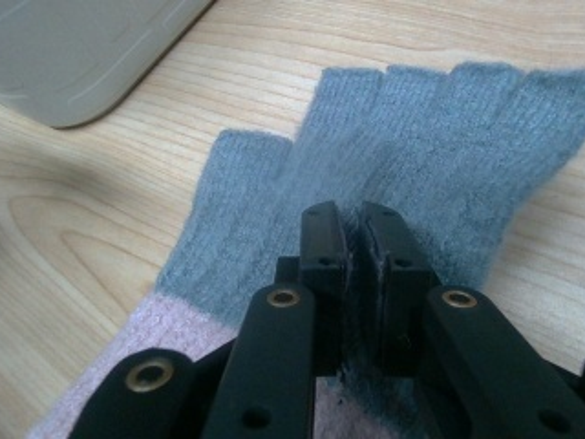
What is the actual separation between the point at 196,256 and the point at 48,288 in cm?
6.9

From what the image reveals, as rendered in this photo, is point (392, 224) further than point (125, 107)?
No

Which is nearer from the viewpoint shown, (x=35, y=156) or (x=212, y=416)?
(x=212, y=416)

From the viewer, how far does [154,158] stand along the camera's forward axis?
163mm

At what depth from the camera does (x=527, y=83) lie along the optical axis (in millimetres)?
104

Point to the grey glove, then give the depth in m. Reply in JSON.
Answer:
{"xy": [434, 172], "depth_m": 0.100}

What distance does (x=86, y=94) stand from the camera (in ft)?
0.568

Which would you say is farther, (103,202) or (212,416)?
(103,202)

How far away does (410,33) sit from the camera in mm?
159

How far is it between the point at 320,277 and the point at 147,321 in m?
0.068

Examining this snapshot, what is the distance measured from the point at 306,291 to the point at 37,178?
0.520ft

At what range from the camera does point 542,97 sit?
0.333 ft

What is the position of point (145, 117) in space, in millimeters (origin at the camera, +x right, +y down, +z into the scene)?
(-65, -45, 177)

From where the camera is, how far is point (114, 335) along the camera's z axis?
0.128m

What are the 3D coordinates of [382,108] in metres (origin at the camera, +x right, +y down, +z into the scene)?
(0.028, -0.035, 0.123)

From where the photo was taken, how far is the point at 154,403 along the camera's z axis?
50 millimetres

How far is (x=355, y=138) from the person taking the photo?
0.394ft
